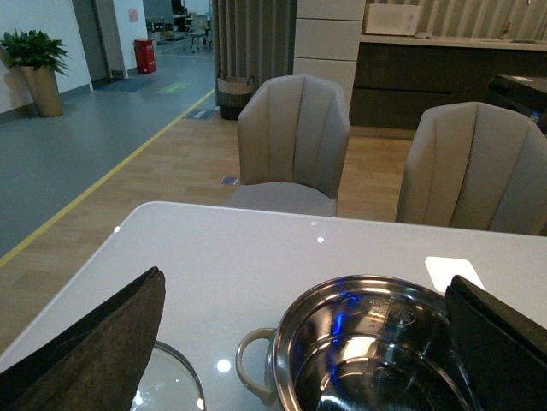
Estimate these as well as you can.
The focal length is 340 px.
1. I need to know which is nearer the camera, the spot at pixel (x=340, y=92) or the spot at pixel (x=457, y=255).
The spot at pixel (x=457, y=255).
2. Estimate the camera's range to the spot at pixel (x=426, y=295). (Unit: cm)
~39 cm.
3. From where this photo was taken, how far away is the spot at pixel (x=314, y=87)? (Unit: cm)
~139 cm.
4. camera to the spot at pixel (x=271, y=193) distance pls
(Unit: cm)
~153 cm.
